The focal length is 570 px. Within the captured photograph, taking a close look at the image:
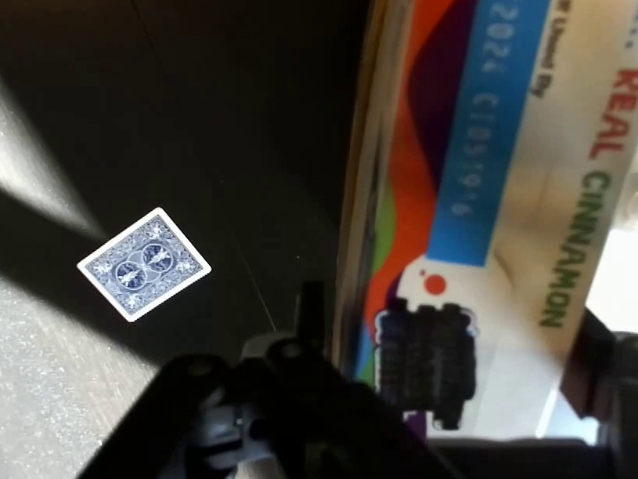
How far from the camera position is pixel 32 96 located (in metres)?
0.407

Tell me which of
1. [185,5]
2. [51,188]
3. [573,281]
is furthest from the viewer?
[51,188]

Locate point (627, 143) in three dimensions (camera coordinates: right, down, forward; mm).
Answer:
(59, -18, 109)

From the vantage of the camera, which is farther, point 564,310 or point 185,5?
point 185,5

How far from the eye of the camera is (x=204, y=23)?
380mm

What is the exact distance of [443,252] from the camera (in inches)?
4.84

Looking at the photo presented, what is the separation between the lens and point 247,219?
0.434 m

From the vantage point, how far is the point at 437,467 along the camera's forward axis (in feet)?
0.260

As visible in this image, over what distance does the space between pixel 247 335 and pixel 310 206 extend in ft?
0.417

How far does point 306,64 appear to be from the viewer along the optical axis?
0.385 metres

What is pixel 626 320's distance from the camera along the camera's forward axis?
13.65 inches

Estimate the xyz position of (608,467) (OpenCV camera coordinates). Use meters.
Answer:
(0.046, 0.036, 0.089)

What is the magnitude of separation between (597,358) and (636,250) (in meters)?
0.233

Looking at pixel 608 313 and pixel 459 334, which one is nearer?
pixel 459 334

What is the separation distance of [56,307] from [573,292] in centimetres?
44.8

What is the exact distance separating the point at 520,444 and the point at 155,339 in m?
0.427

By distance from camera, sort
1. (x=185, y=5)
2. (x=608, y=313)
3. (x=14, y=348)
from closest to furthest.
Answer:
(x=608, y=313) < (x=185, y=5) < (x=14, y=348)

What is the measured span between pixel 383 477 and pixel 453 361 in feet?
0.188

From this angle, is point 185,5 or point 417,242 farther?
point 185,5

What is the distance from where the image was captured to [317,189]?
42.0 cm

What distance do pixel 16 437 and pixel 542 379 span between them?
54.8cm

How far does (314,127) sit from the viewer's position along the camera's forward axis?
402 millimetres

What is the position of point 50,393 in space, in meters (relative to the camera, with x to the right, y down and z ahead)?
(-0.239, 0.137, 0.515)
